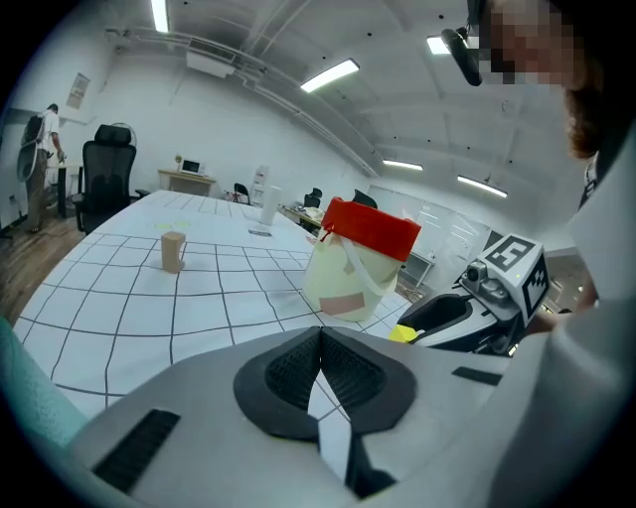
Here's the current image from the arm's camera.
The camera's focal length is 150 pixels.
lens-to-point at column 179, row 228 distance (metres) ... 0.32
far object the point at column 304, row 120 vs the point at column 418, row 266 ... point at column 418, row 266
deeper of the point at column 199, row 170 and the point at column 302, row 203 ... point at column 302, row 203
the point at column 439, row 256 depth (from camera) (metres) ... 3.75
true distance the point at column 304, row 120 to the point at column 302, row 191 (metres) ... 1.93
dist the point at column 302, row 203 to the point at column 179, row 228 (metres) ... 4.32
